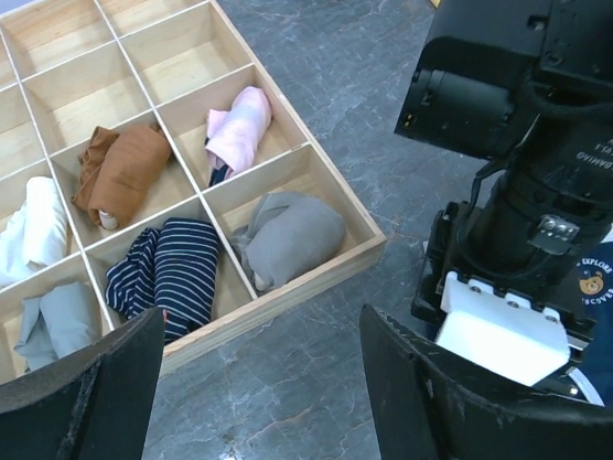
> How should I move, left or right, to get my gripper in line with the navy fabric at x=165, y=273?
Left
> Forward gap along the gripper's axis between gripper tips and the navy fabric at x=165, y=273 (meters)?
~0.130 metres
